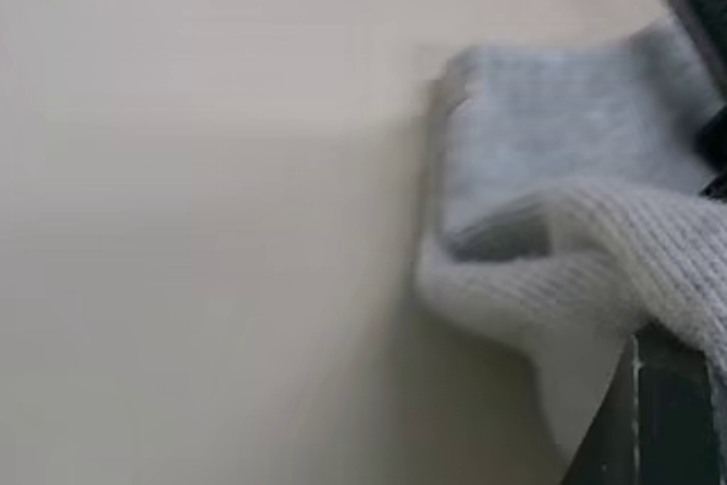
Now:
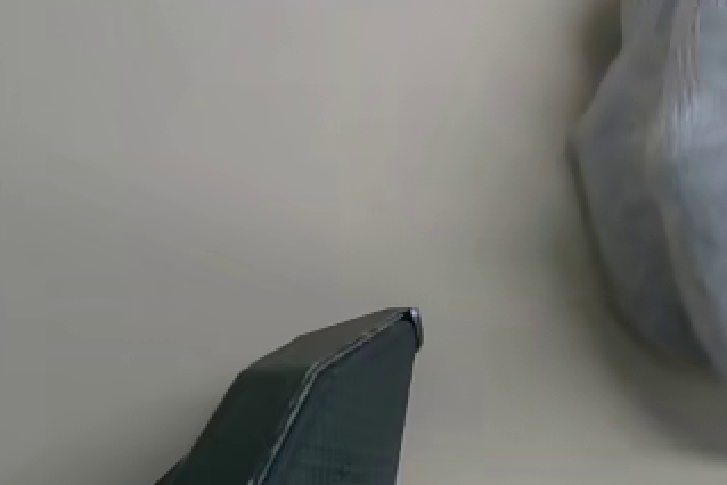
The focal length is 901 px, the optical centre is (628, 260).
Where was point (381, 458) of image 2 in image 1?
on the gripper
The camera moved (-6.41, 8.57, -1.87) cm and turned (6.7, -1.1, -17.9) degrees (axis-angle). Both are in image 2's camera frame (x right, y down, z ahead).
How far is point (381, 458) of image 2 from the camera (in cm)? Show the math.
Match in image 1: it moves with the camera, so can't triangulate
Depth by eye ~ 8.6 cm
